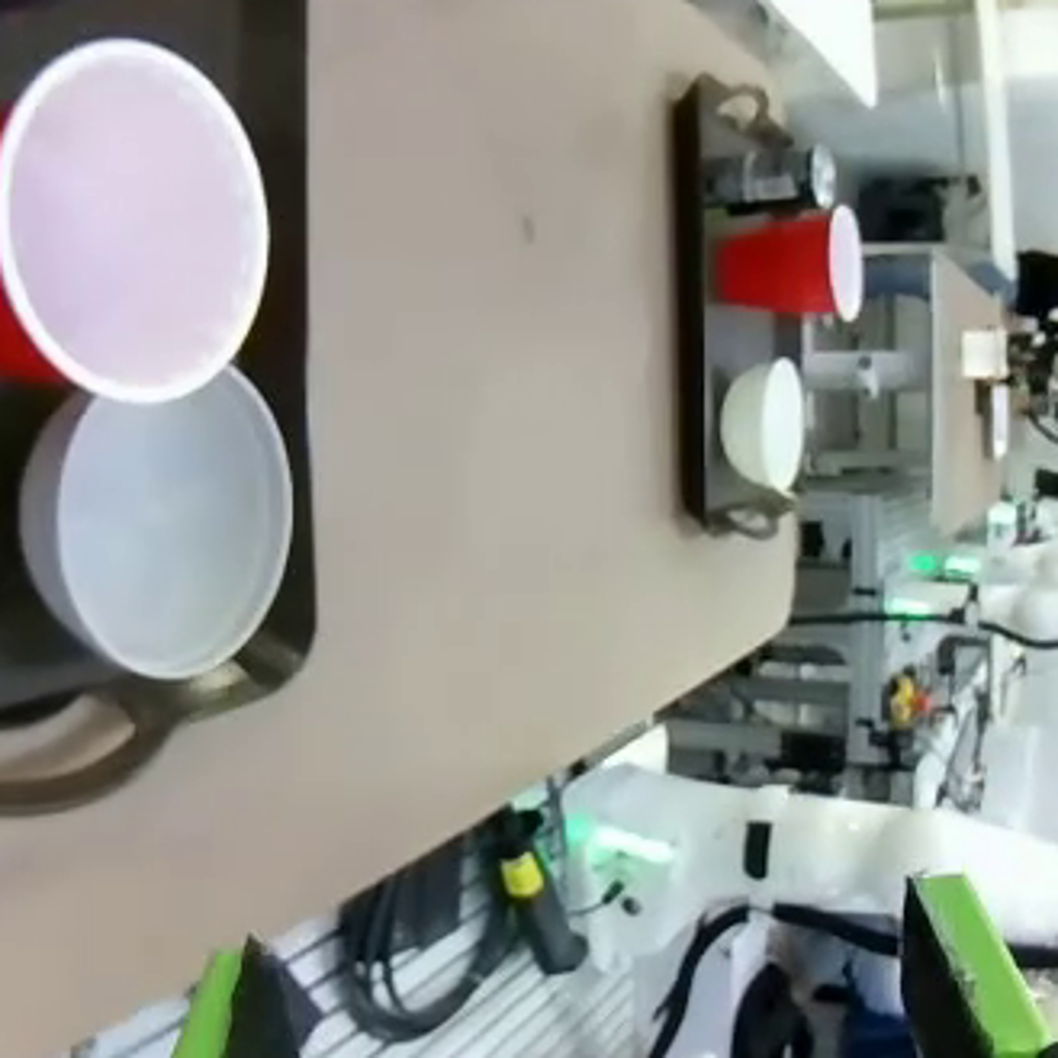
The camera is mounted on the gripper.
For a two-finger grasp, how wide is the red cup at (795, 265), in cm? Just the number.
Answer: 7.9
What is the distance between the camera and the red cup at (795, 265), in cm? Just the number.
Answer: 93.5
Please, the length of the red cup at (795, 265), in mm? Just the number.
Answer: 125
